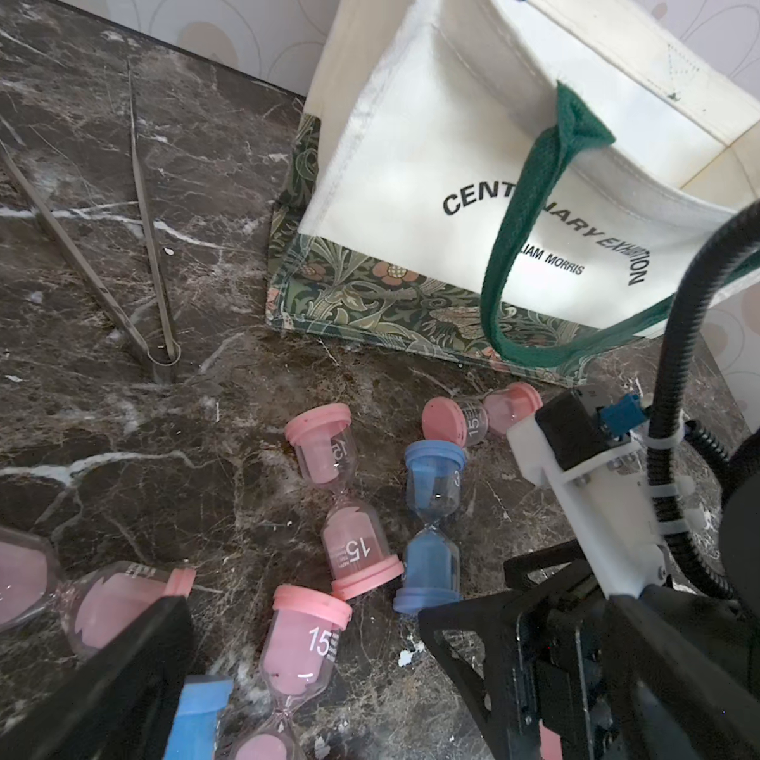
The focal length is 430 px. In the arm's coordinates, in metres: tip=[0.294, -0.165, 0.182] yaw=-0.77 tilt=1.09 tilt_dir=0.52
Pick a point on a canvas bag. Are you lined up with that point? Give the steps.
Canvas bag: pixel (532, 138)
Going straight down, the gripper lands at: (241, 642)
Gap right in the picture ≈ 0.061 m
Gap up in the picture ≈ 0.187 m
Picture right, in the arm's axes = (cos(yaw), sin(yaw)) = (cos(-0.77), sin(-0.77)) = (0.718, -0.696)
Picture up, in the arm's axes = (-sin(yaw), cos(yaw)) = (0.696, 0.718)
Move = gap right × picture right + gap up × picture up = 0.061 × (0.718, -0.696) + 0.187 × (0.696, 0.718) = (0.174, 0.092) m
New position = tip + move = (0.294, -0.165) + (0.174, 0.092) = (0.468, -0.073) m
Distance to move = √(0.174² + 0.092²) = 0.197 m
Lined up (within 0.02 m)? 0.197 ≥ 0.02, so no
